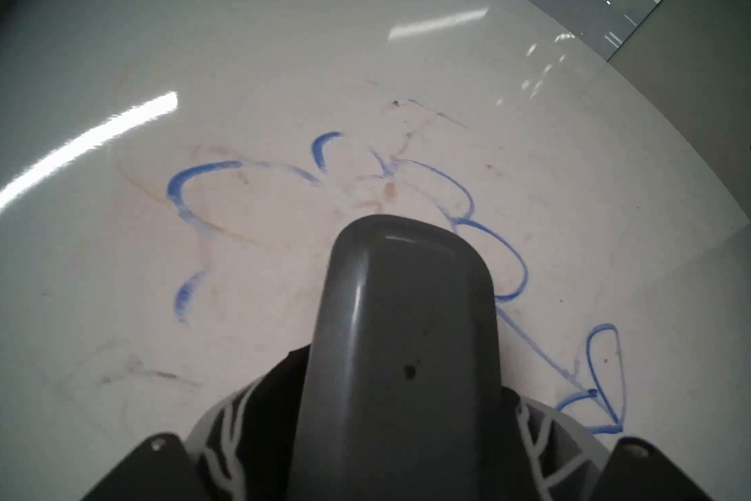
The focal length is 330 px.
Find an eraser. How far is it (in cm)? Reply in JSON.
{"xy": [399, 365], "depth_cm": 8.9}
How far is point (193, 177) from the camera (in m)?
0.123
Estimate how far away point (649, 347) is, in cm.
19.0
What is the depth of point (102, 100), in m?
0.120
